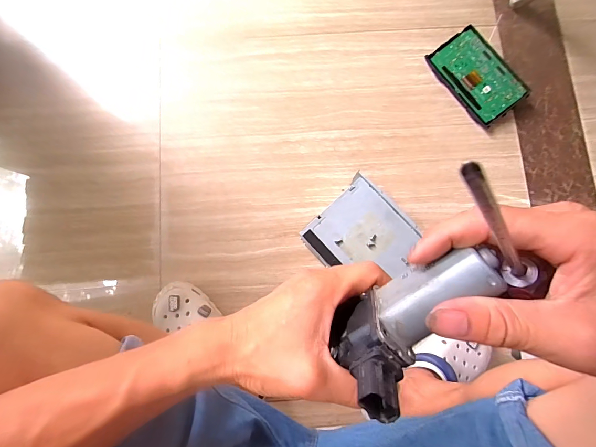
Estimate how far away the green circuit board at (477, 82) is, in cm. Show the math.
Edge pixels: (446, 41), (507, 112)
Real size ~ 19.0 cm
Apparent size = sqrt((507 - 446)**2 + (112 - 41)**2) = 94 px
Focal length ~ 310 px
Depth = focal length * real size / apparent size = 310 * 19.0 / 94 = 62.7 cm
